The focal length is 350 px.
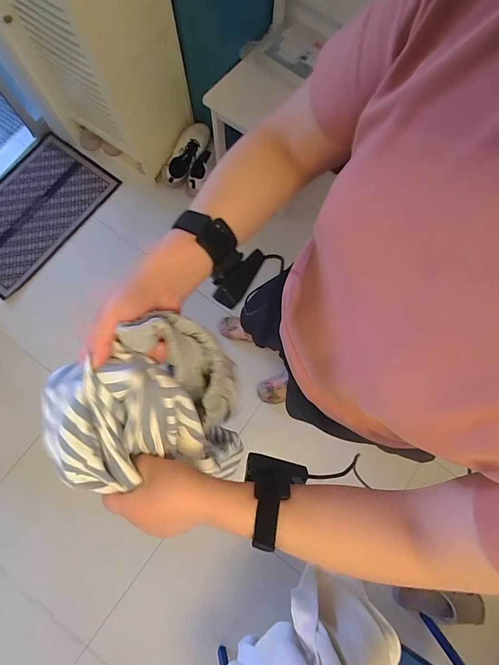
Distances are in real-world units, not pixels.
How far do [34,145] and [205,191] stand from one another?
1.78 metres

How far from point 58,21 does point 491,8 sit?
51.49 inches

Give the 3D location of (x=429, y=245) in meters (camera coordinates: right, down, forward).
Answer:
(0.107, -0.052, 0.212)

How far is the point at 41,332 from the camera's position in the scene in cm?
160.5

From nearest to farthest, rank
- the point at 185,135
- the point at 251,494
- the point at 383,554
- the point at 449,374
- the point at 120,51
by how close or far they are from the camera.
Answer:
the point at 449,374, the point at 383,554, the point at 251,494, the point at 120,51, the point at 185,135

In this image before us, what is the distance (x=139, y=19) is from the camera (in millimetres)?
1134

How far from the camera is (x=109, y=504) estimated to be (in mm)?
362

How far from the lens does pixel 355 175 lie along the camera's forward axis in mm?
258

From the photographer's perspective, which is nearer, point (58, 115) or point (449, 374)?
point (449, 374)

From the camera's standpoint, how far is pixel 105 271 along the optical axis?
1652 millimetres

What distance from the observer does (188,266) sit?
353 millimetres

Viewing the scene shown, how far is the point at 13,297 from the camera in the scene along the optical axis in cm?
153.3

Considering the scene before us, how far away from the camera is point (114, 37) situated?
44.02 inches

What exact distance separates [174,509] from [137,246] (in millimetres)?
1506

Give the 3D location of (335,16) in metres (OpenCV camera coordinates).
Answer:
(0.254, -0.929, 1.041)

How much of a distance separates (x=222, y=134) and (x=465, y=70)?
1.28 m

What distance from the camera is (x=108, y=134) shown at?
1.46 m

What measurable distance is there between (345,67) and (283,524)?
382 millimetres

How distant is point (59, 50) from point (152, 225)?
669mm

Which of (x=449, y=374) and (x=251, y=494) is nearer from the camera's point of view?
(x=449, y=374)

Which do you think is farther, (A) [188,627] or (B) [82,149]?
(B) [82,149]

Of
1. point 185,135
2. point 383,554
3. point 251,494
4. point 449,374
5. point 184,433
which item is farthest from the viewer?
point 185,135

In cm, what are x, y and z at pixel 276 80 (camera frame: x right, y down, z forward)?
(9.3, -88.4, 124.5)
